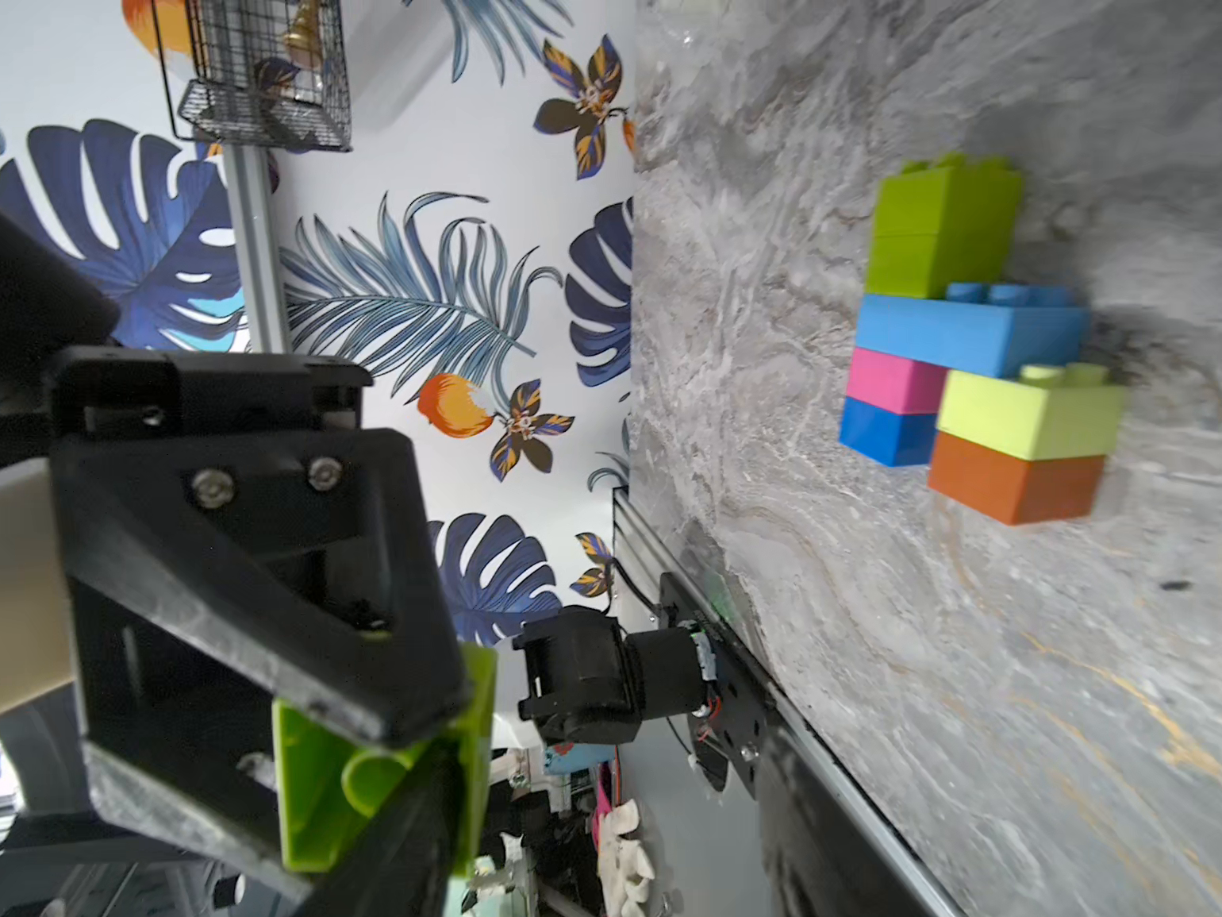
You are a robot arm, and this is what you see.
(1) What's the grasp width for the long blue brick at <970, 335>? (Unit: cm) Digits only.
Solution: 2.7
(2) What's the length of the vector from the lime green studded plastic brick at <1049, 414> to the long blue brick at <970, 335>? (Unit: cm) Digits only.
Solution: 3.3
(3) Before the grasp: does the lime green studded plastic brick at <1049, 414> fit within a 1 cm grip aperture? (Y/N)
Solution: N
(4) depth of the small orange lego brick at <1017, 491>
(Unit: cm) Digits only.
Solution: 15.5
